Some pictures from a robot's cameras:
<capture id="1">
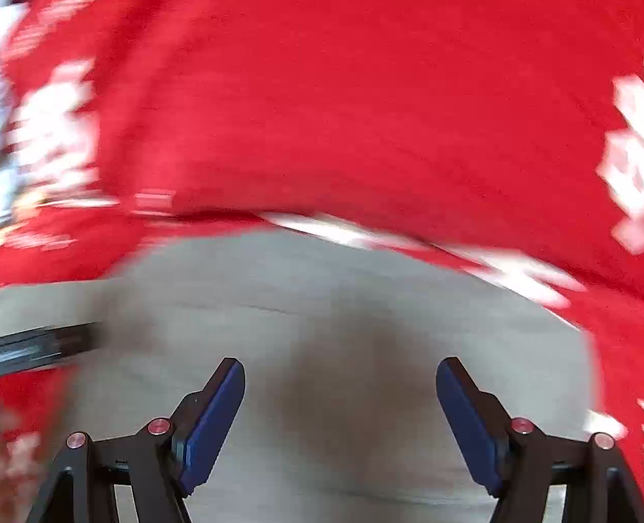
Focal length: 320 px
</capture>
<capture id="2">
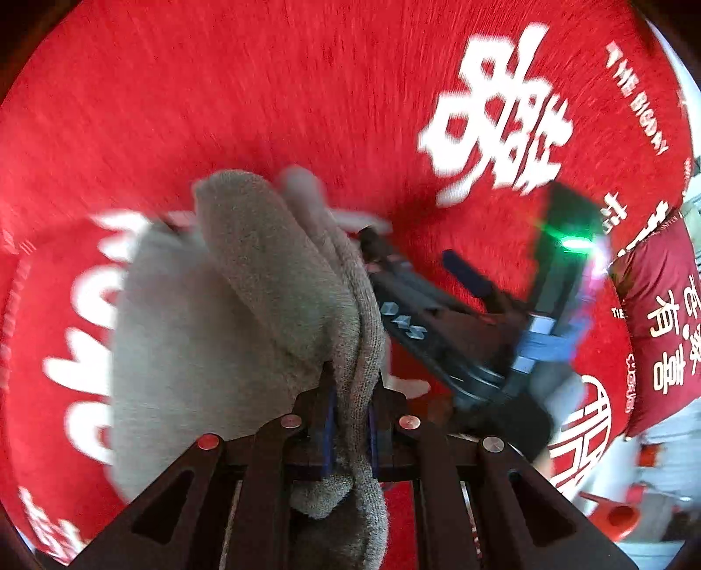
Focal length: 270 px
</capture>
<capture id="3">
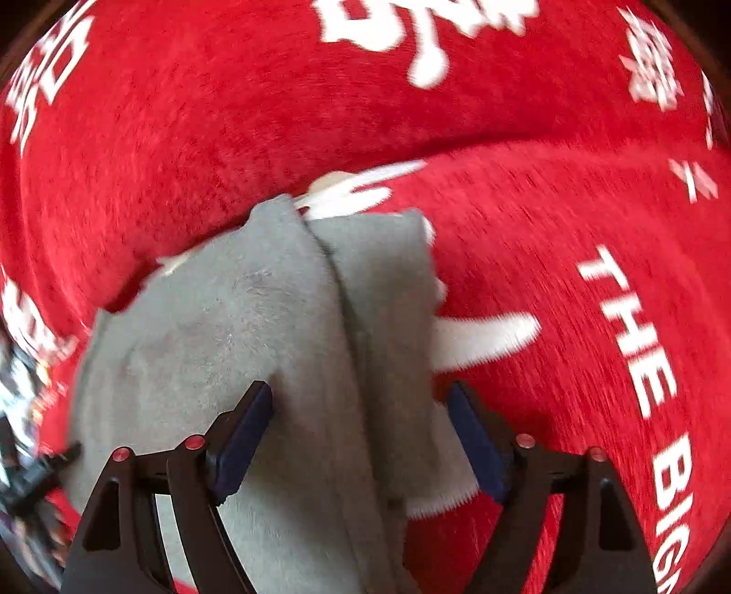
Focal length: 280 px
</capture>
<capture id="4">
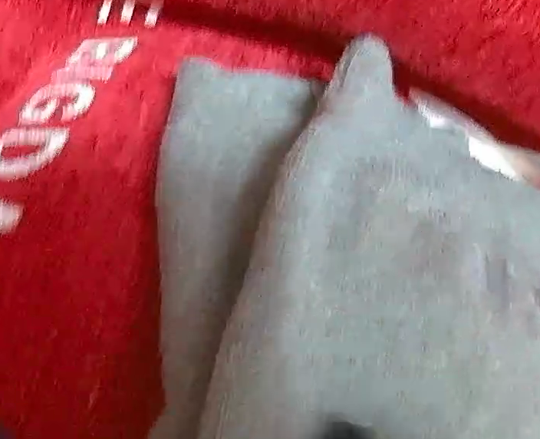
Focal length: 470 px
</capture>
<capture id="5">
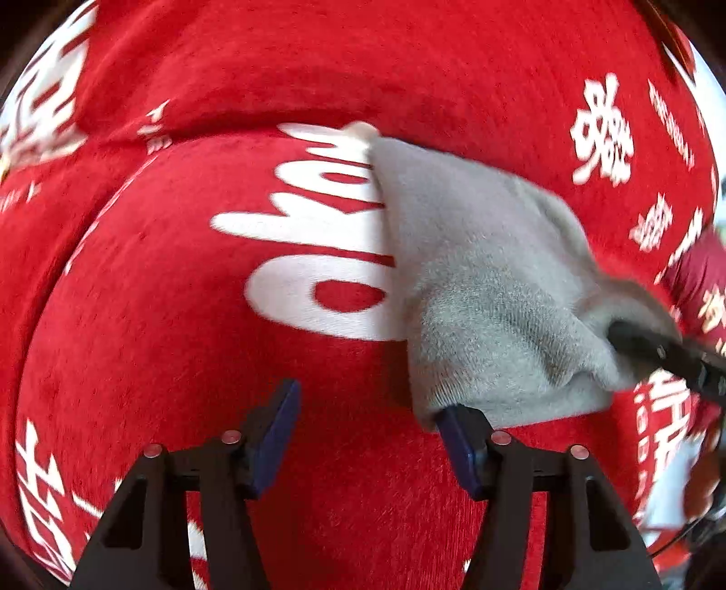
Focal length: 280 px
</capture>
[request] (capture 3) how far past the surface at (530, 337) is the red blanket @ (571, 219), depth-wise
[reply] About 1.1 inches.
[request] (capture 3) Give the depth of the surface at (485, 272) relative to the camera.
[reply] Around 5.8 inches.
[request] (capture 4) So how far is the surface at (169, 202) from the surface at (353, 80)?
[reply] About 3.9 inches apart.
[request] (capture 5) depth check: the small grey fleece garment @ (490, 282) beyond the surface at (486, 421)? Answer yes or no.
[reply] Yes.
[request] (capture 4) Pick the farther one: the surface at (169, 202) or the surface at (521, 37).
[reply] My answer is the surface at (521, 37).
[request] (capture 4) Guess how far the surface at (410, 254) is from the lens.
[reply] Looks like 6.1 inches.
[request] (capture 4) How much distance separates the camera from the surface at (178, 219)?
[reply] 5.7 inches from the camera.
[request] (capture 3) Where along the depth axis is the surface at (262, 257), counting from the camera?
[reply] I'd estimate 7.3 inches.
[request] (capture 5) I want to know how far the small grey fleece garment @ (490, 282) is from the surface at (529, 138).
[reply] About 10.2 inches.
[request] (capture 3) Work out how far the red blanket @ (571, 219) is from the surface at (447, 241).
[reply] That's roughly 3.8 inches.
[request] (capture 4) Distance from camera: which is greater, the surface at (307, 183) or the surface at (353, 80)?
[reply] The surface at (353, 80) is further away.
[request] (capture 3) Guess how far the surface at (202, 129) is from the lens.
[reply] 6.1 inches from the camera.
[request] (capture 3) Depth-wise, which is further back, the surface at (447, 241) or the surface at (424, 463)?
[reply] I think the surface at (447, 241).
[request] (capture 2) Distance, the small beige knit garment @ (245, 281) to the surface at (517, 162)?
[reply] 10.1 inches or so.
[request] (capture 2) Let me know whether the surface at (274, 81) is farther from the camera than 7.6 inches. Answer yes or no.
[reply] No.
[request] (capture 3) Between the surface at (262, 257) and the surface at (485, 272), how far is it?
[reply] Close to 5.7 inches.
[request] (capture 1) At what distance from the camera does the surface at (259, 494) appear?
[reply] Looks like 6.2 inches.
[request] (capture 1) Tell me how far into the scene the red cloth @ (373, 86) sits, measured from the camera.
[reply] 9.5 inches from the camera.
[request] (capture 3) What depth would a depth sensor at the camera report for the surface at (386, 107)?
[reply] I'd estimate 6.7 inches.
